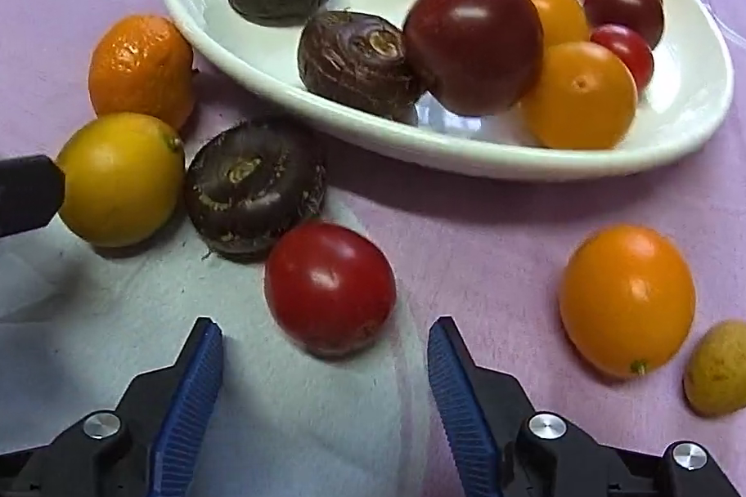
Q1. Imagine looking back at the camera from the far side of the scene. Would the red tomato at (330, 285) be on your left or right compared to the small yellow fruit at (121, 163)?
A1. left

Q2. The small yellow fruit at (121, 163) sits toward which compass direction, west or east, if this photo was taken with the camera level and looking south?
A2. east

